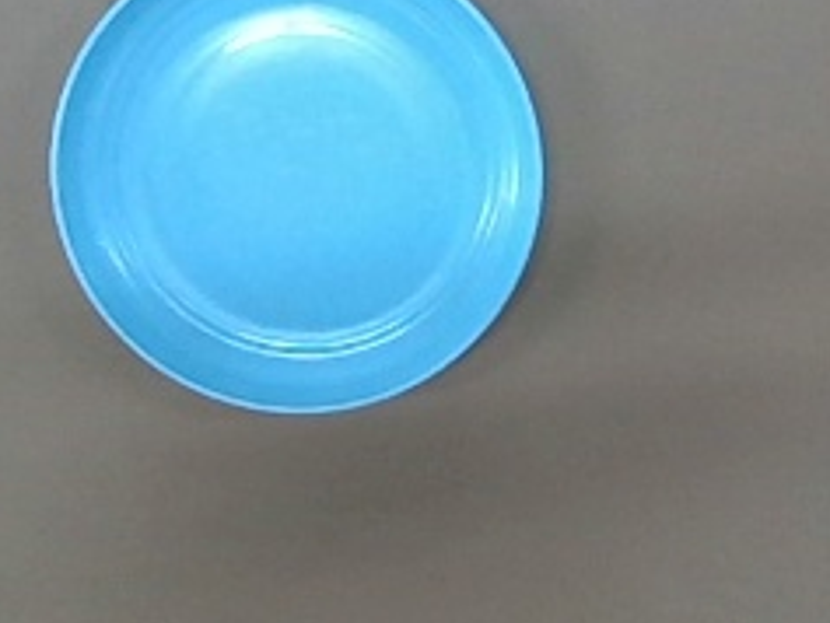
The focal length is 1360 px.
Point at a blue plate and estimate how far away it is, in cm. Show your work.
Location: (299, 173)
Opposite edges: (50, 173), (544, 173)
Size in pixels = 544 - 50 = 494 px
Real size ≈ 19.8 cm
Depth = focal length * real size / size in pixels = 1360 * 19.8 / 494 = 54.5 cm
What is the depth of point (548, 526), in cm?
59.2
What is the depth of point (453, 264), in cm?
56.2
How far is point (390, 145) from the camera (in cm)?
56.1
